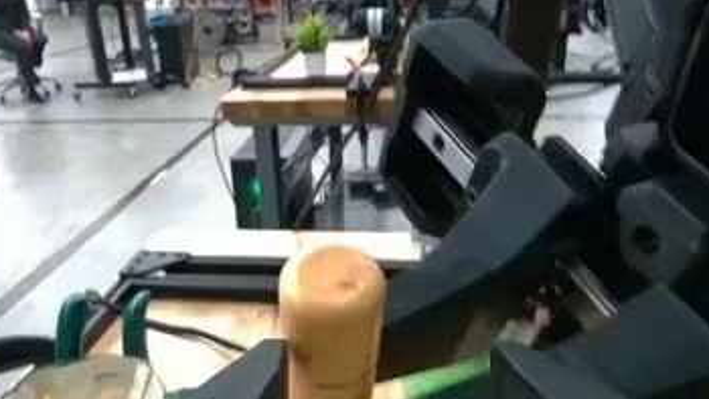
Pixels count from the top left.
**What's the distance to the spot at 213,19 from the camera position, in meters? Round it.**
5.84

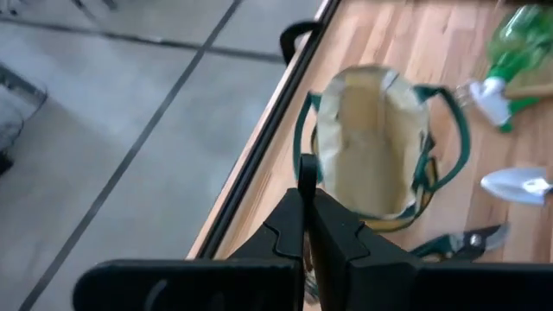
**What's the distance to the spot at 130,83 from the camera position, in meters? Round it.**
2.16

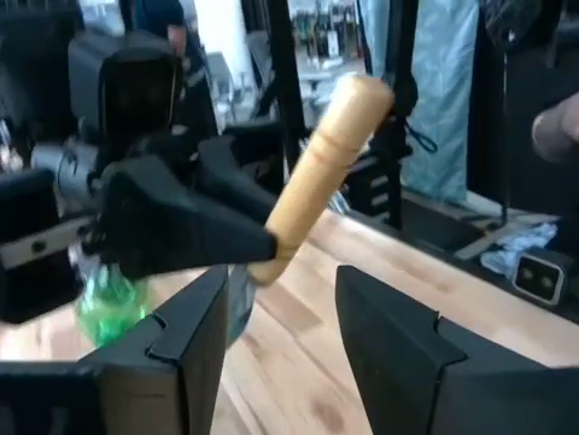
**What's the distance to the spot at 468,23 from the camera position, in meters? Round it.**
2.19

